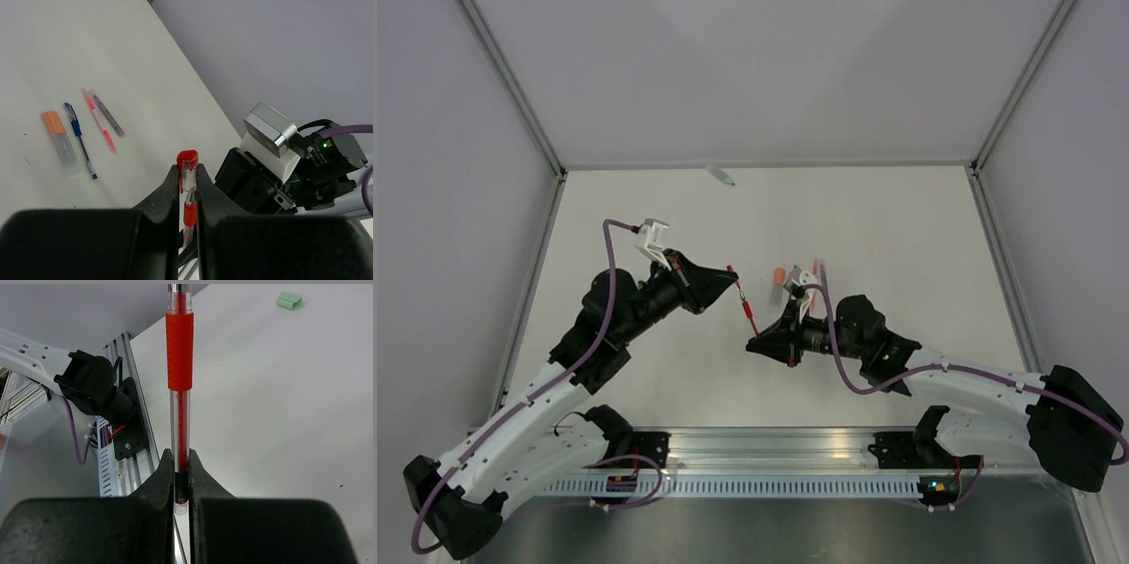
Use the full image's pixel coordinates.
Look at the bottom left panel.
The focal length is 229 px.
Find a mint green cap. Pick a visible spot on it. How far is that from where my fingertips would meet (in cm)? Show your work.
Where the fingertips would meet: at (182, 456), depth ≈ 14.9 cm
Mint green cap: at (289, 300), depth ≈ 39.7 cm
Ahead = object depth - fingertip depth = 39.7 - 14.9 = 24.8 cm
Right of the fingertips ≈ 18.6 cm
Down from the fingertips ≈ -23.9 cm
Distance = √(ahead² + right² + down²) = √(24.8² + 18.6² + (-23.9)²) = 39.1 cm
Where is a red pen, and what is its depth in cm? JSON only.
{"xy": [179, 389], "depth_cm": 9.3}
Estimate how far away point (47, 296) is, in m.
0.54
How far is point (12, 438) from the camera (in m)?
0.68
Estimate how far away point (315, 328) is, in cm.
36.3
